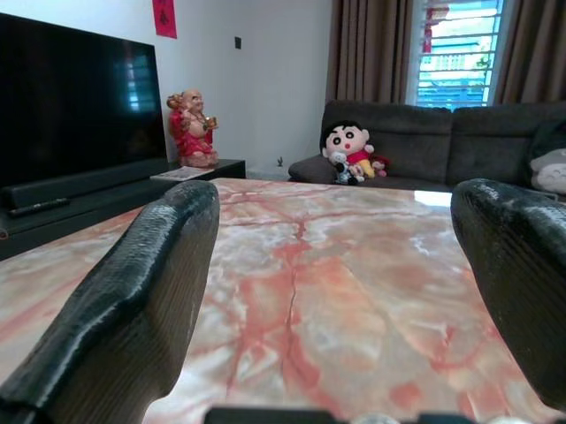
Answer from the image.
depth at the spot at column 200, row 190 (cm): 8.8
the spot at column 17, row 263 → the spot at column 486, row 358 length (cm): 54.5
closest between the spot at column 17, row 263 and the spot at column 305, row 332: spot at column 305, row 332
